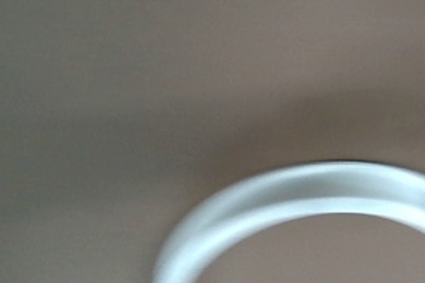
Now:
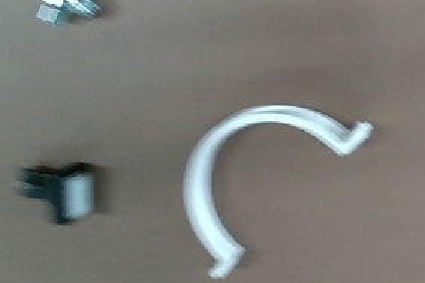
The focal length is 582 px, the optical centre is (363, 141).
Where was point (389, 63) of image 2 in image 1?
out of view
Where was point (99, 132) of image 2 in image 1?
out of view
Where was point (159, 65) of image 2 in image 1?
[42, 109]
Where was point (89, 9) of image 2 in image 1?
out of view
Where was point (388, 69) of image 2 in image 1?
out of view
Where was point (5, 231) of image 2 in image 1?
out of view
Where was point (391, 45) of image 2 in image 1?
out of view
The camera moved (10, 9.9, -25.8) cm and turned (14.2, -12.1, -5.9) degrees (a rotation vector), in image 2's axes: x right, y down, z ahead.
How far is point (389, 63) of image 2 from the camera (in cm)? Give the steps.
Match in image 1: out of view, so can't triangulate
Estimated depth ≈ 46.7 cm
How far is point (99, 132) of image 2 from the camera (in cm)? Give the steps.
Match in image 1: out of view, so can't triangulate
Estimated depth ≈ 52.0 cm
